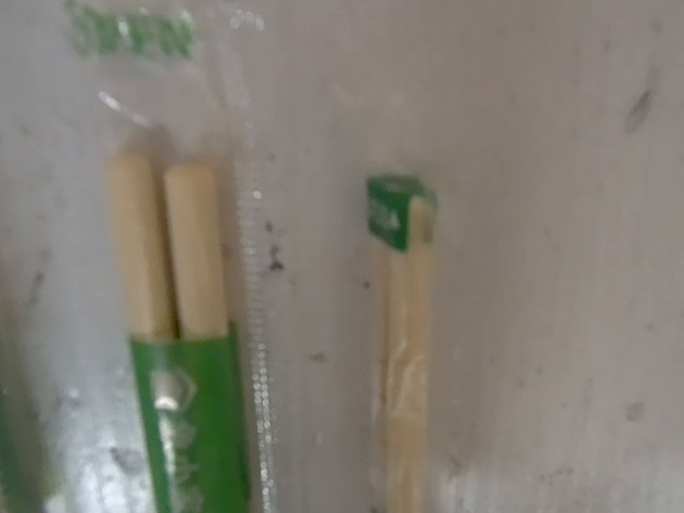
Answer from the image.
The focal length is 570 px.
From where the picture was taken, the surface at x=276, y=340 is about 8 centimeters away.
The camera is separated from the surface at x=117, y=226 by 7 centimeters.
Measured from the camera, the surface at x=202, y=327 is 7 centimeters away.
